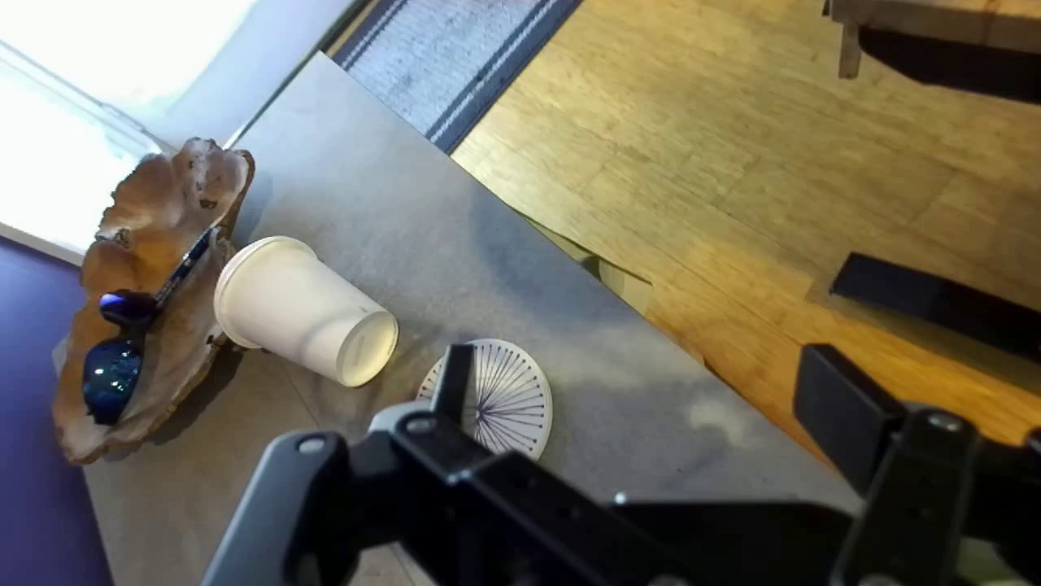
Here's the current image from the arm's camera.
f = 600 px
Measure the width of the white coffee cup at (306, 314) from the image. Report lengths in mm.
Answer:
Roughly 72 millimeters.
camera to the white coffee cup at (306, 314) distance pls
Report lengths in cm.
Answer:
Roughly 40.5 centimeters.
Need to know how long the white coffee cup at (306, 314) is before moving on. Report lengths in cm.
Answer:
Roughly 13.1 centimeters.
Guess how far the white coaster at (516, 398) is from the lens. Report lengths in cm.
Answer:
Roughly 37.9 centimeters.
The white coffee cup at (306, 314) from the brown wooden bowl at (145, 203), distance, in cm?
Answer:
Roughly 33.2 centimeters.
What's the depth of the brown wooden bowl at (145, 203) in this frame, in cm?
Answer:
Roughly 61.0 centimeters.
